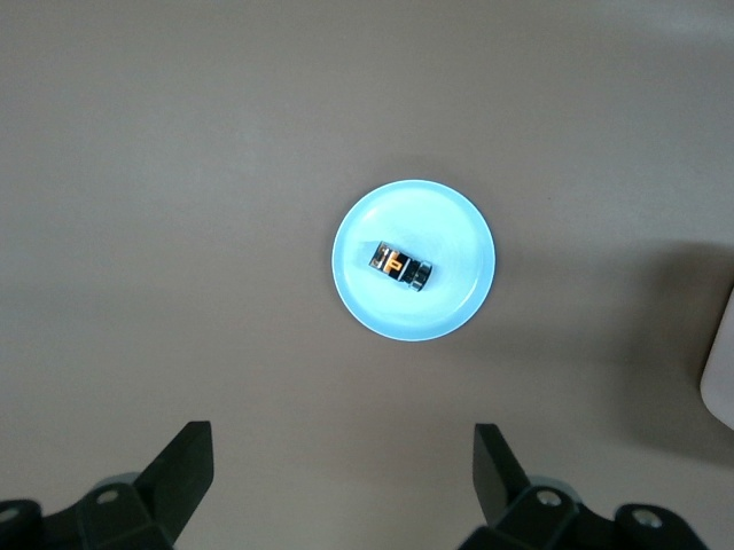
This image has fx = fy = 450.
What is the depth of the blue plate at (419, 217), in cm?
51.6
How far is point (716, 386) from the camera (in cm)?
48.8
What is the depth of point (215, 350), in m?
0.561
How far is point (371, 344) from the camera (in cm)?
54.7
